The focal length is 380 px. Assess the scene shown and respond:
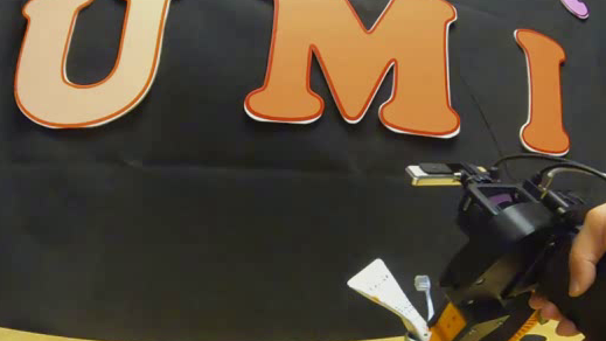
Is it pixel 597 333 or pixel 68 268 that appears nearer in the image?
pixel 597 333

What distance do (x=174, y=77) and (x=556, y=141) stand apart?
73.3cm

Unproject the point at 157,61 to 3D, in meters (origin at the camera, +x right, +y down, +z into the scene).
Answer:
(-0.209, -0.187, 0.497)

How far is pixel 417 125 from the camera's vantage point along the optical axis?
1.899 feet

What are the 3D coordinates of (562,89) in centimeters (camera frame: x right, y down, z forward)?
(56.3, -22.1, 65.7)

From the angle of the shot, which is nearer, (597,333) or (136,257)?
(597,333)

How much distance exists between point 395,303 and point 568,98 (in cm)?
66.5

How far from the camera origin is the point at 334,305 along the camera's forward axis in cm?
56.2

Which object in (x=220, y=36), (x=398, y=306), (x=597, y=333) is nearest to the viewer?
(x=597, y=333)

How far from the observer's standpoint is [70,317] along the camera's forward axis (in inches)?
18.41

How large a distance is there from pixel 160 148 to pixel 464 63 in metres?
0.53

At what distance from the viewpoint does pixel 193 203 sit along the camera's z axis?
51.0 centimetres

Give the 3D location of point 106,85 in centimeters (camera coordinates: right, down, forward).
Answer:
(-28.3, -14.9, 48.2)

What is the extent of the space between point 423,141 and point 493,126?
0.526ft

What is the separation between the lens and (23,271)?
44.9 cm

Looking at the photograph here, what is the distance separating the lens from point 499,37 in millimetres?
619

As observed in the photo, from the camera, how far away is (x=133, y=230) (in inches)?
19.34

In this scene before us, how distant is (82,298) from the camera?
472 millimetres

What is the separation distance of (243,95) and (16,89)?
368mm

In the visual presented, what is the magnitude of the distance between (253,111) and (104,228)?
29.0 centimetres

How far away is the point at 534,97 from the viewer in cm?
63.8

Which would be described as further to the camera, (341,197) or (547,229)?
(341,197)

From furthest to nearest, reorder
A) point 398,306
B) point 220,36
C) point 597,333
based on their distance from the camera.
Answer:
point 220,36 → point 398,306 → point 597,333
